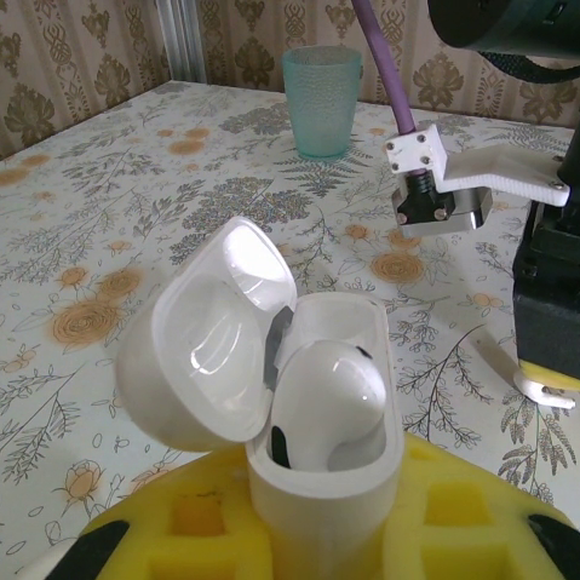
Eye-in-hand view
If only the right half of the picture were kept, would the part of the white charging case at x=191, y=362 be cropped out?
Answer: yes
Assuming the small white plastic earbud at x=329, y=400 and the teal cup were identical in real size, which would cover fewer pixels, the small white plastic earbud at x=329, y=400 or the teal cup?
Answer: the teal cup
